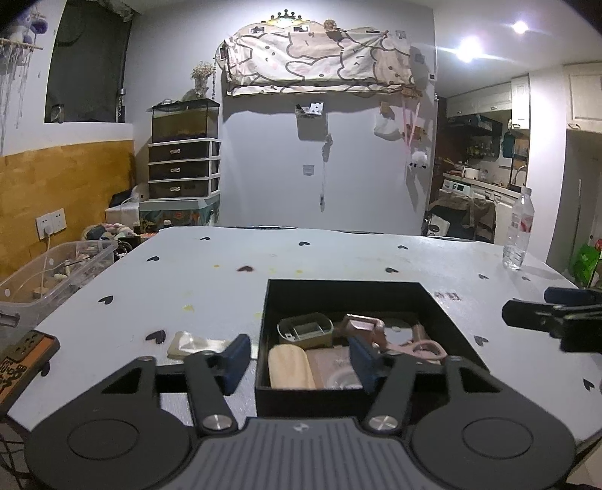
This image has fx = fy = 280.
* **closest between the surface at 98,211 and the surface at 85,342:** the surface at 85,342
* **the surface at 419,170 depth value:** 1321 millimeters
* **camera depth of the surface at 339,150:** 1321 millimeters
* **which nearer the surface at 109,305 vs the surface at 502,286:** the surface at 109,305
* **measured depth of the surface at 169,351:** 294 millimeters
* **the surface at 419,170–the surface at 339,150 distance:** 437 millimeters
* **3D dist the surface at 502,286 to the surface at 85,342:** 771 millimeters
